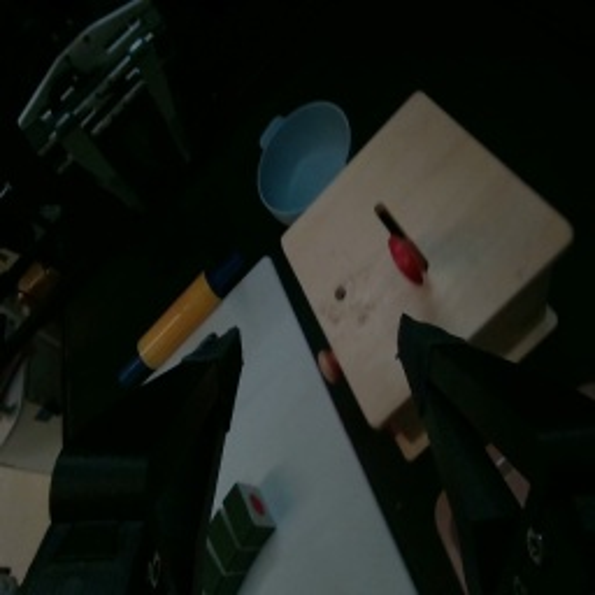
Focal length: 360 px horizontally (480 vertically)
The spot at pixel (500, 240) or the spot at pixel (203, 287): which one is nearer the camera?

the spot at pixel (500, 240)

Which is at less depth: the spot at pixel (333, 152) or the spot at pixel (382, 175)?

the spot at pixel (382, 175)

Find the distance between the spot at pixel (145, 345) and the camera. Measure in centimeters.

approximately 46.7 cm

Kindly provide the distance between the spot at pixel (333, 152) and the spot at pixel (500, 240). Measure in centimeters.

approximately 26.7 cm

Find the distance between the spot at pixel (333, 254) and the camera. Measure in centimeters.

approximately 29.2 cm

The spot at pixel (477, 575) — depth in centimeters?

approximately 9.7 cm

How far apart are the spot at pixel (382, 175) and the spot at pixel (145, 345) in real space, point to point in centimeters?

approximately 33.8 cm

